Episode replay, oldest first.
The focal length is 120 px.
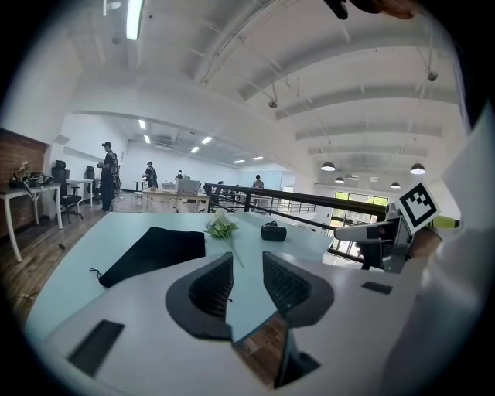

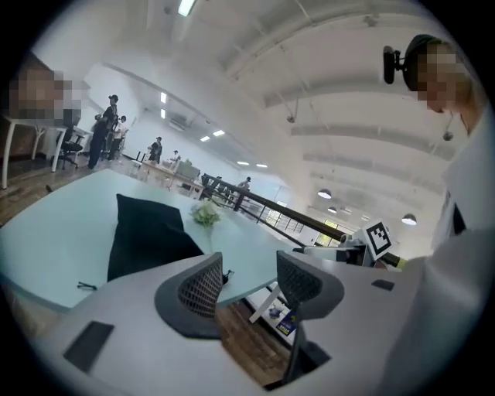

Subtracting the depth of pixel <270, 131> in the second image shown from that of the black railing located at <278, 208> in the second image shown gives -228.3 centimeters.
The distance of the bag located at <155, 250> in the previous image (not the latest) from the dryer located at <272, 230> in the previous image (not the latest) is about 47.4 centimeters.
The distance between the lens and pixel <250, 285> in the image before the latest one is 24.9 centimeters.
